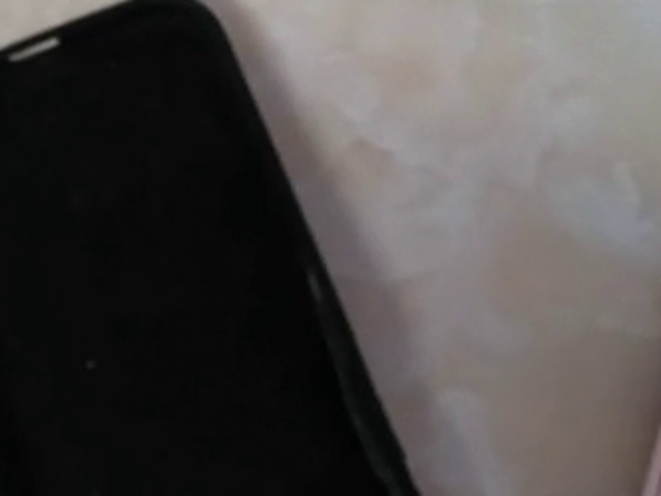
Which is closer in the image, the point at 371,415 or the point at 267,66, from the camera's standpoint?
the point at 371,415

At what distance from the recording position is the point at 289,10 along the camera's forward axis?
21.6 centimetres

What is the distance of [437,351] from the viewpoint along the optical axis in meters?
0.201

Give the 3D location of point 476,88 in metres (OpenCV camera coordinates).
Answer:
(0.031, -0.033, 0.213)

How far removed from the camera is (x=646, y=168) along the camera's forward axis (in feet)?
0.692

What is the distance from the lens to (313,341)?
0.636ft

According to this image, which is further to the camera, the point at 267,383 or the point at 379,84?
the point at 379,84

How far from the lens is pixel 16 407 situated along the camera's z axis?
0.625 feet

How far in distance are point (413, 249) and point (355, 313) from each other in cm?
1.8

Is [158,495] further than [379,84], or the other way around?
[379,84]

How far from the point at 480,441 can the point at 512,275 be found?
0.034 meters

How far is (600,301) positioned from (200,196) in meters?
0.083

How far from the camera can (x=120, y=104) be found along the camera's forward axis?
0.204 m

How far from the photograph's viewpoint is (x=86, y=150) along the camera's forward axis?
20.2 cm

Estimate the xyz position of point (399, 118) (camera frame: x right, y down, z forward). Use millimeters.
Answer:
(14, -27, 211)

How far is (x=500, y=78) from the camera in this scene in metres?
0.214

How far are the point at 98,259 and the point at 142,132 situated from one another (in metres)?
0.027

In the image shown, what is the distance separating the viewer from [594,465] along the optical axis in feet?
0.646

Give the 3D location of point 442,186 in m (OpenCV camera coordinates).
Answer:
(0.023, -0.013, 0.208)

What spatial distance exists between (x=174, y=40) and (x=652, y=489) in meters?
0.132

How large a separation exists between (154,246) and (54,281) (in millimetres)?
21
